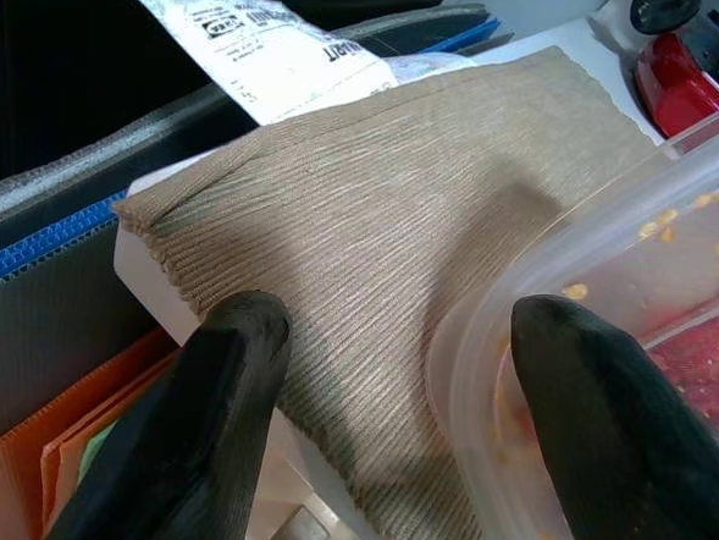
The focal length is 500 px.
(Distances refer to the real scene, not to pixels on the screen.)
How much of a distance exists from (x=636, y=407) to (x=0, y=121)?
270 mm

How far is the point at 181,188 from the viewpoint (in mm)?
112

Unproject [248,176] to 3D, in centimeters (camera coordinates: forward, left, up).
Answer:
(12.6, 2.8, 2.3)

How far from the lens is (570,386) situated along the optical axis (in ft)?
0.25

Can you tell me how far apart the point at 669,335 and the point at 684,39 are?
376mm

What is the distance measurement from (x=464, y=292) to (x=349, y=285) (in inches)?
1.53

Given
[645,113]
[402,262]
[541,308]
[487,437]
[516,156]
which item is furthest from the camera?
[645,113]

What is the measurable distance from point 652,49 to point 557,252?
1.249 feet

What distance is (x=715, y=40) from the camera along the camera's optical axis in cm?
39.8

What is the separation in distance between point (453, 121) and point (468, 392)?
4.72 inches

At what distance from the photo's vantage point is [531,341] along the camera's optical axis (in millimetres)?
96

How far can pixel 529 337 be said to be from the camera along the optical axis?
97 millimetres

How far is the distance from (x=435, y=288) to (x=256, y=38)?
91 mm

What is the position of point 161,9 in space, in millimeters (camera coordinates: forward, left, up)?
(135, 54, 71)

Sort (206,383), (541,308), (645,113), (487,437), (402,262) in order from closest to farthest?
1. (206,383)
2. (541,308)
3. (487,437)
4. (402,262)
5. (645,113)

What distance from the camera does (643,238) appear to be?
13.5cm

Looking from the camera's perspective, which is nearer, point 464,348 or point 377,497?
point 377,497

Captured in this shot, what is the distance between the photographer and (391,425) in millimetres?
114

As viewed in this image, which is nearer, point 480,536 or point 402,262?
point 480,536

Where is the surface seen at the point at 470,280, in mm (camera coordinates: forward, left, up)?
(155, -34, -3)

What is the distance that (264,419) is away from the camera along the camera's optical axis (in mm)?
92

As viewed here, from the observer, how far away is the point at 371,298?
0.435ft
